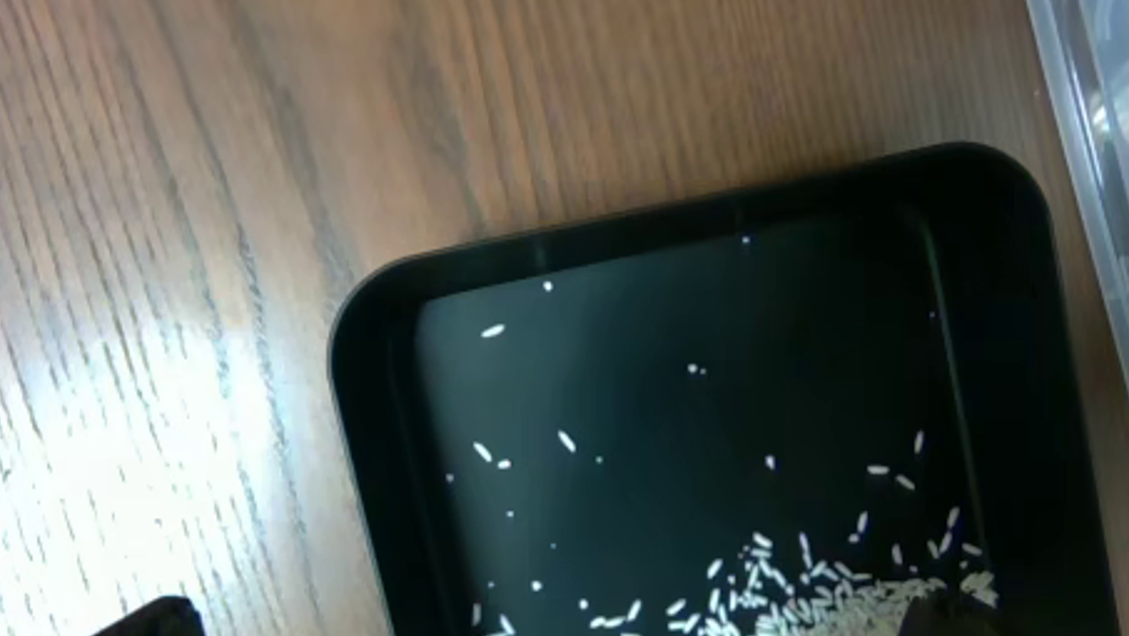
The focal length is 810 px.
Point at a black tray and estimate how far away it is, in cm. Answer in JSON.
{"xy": [853, 288], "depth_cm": 24.5}
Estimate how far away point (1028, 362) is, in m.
0.223
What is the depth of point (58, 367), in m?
0.230
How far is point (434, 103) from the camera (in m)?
0.235
